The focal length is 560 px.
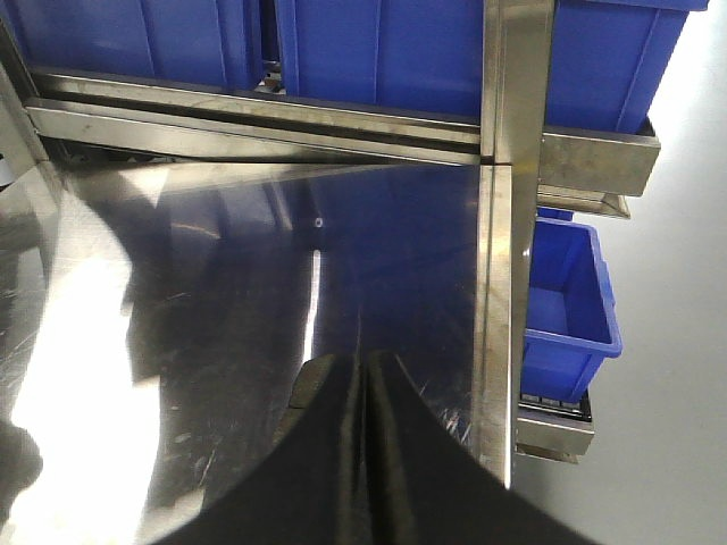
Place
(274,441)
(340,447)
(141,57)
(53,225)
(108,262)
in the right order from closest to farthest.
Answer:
(340,447) < (274,441) < (108,262) < (53,225) < (141,57)

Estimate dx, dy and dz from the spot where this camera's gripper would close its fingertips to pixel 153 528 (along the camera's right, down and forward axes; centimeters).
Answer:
(-12.4, 13.1, 21.3)

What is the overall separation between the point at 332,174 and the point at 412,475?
592 mm

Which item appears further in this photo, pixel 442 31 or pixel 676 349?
pixel 676 349

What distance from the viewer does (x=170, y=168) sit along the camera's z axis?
2.279 feet

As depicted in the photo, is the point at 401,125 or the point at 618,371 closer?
the point at 401,125

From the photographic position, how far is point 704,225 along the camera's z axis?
1.78 m

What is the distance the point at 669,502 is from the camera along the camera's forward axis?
1135 millimetres

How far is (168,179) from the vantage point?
672mm

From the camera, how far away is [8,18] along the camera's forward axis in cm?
73.4

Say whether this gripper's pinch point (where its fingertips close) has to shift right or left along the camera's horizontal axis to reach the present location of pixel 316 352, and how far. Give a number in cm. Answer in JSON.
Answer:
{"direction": "left", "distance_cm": 3.7}

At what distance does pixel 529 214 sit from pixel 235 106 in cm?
38.0

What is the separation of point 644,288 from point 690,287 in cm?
11.9

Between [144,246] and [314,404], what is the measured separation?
0.52 meters

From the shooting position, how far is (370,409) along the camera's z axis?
0.10 m

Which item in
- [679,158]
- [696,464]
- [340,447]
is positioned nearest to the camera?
[340,447]

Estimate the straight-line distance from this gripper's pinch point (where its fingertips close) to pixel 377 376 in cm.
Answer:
1.8

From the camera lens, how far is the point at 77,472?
366mm

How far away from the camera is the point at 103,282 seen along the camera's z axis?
525 mm

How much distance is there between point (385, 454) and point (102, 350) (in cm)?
43.0

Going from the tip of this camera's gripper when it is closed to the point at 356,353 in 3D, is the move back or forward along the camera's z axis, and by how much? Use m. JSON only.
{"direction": "forward", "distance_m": 0.308}

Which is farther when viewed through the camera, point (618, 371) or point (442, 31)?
point (618, 371)

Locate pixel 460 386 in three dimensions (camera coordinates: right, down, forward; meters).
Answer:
(0.068, 0.092, 0.395)

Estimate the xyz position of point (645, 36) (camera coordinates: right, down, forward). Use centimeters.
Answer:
(30.1, -23.4, 60.6)

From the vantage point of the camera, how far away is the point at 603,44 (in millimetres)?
619

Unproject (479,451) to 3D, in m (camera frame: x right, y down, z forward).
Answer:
(0.073, 0.124, 0.356)

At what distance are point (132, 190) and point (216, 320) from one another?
276 mm
